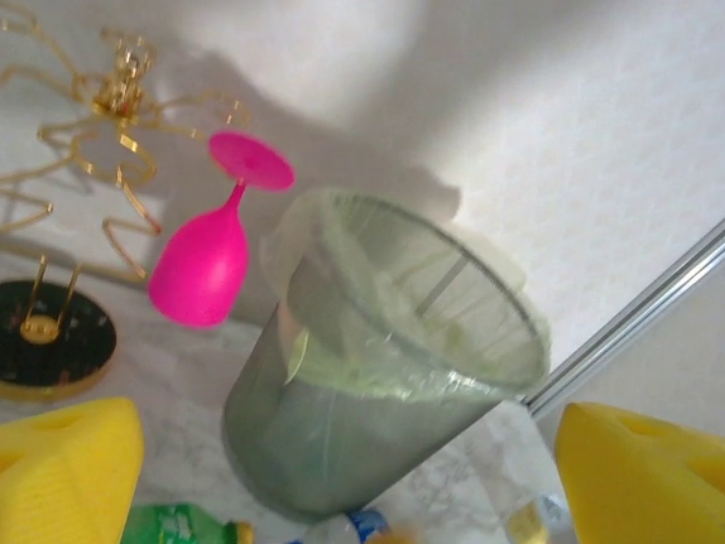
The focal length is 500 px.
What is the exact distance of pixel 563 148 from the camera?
2.147 ft

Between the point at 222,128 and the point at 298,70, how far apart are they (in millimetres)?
107

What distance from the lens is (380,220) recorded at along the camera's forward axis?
0.574m

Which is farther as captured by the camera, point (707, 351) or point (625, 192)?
point (707, 351)

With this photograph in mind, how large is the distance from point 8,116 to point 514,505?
0.825 m

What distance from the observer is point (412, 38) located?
52.8 cm

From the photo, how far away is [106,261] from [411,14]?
0.479 m

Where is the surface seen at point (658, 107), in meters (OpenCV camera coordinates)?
(0.379, -0.210, 0.641)

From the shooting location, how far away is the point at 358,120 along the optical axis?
22.71 inches

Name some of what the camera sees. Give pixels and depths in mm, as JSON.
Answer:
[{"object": "large grey-green bucket", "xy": [371, 388], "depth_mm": 390}]

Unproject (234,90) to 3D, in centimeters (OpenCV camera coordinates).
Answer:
(-13.9, -19.7, 52.9)

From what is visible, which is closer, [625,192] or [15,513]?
[15,513]

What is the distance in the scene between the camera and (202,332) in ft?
2.157

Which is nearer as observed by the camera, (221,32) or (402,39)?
(221,32)

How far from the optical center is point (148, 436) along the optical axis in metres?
0.507

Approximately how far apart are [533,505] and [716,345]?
398 millimetres

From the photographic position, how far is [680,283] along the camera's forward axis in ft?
2.765

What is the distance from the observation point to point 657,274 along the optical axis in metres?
0.857
